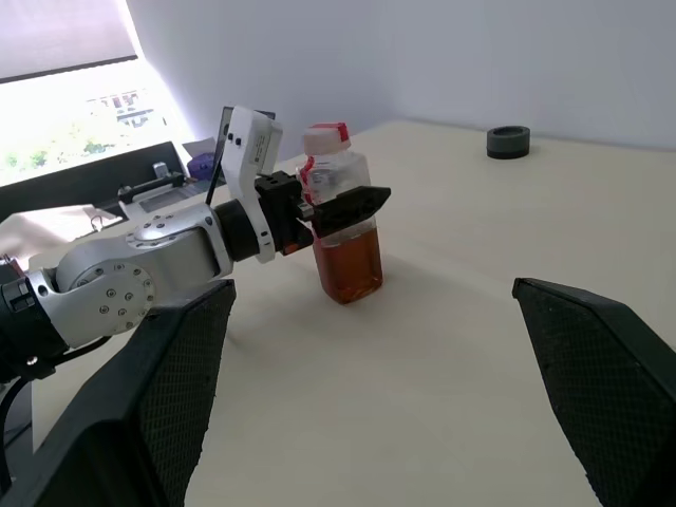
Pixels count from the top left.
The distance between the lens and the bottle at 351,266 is 14.3 in.
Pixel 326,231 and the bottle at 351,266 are 1.8 in apart.
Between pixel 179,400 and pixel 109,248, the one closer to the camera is pixel 179,400.
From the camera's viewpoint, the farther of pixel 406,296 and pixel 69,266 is pixel 406,296.
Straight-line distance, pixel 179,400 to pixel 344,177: 10.9 in.
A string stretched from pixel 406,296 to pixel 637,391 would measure 12.4 in.
